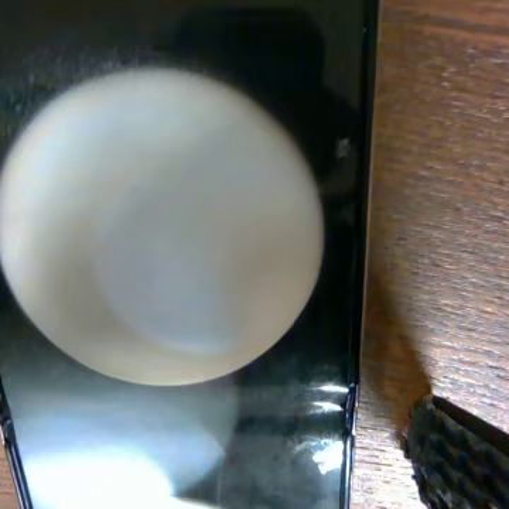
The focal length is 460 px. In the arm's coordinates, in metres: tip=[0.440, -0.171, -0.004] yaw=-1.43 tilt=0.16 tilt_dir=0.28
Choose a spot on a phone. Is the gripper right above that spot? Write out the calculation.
Phone: pixel (236, 440)
Where the gripper would land: (199, 415)
Gap right in the picture ≈ 0.008 m
Gap up in the picture ≈ -0.006 m
Picture right, in the arm's axes = (cos(yaw), sin(yaw)) = (cos(-1.43), sin(-1.43)) = (0.140, -0.990)
Picture up, in the arm's axes = (-sin(yaw), cos(yaw)) = (0.990, 0.140)
Move = gap right × picture right + gap up × picture up = 0.008 × (0.140, -0.990) + (-0.006) × (0.990, 0.140) = (-0.005, -0.009) m
New position = tip + move = (0.440, -0.171) + (-0.005, -0.009) = (0.435, -0.180) m
Length of the move = √((-0.005)² + (-0.009)²) = 0.010 m
Lined up (within 0.02 m)? 0.010 < 0.02, so yes
